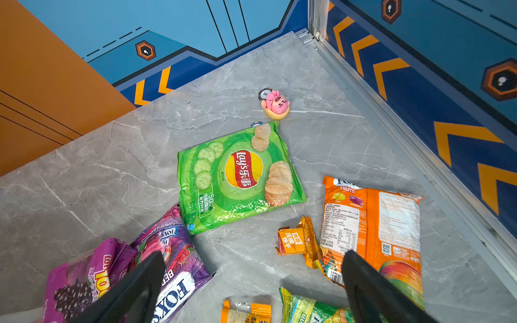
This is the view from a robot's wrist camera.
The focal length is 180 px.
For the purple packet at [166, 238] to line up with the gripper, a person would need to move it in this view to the right.
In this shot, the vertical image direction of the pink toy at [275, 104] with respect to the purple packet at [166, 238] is up.
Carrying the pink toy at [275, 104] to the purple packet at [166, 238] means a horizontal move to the left in the frame.
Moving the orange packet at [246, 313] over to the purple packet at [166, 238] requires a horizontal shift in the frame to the left.
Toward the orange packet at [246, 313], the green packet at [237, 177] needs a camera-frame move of 20 mm to the right, 174 mm down and 86 mm back.
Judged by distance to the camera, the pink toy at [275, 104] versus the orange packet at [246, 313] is farther.
